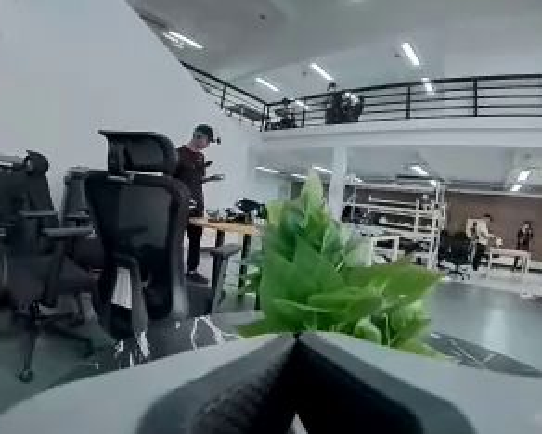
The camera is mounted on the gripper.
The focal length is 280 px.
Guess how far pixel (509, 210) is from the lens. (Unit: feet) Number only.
18.9

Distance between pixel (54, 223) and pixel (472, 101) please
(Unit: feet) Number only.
20.6

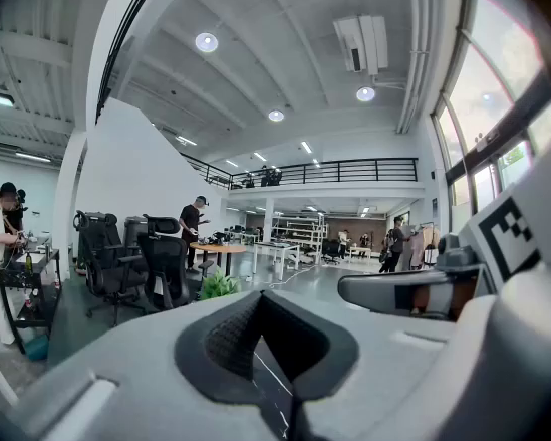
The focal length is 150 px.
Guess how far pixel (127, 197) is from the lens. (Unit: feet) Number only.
7.5

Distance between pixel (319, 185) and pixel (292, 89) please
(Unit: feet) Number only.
11.7

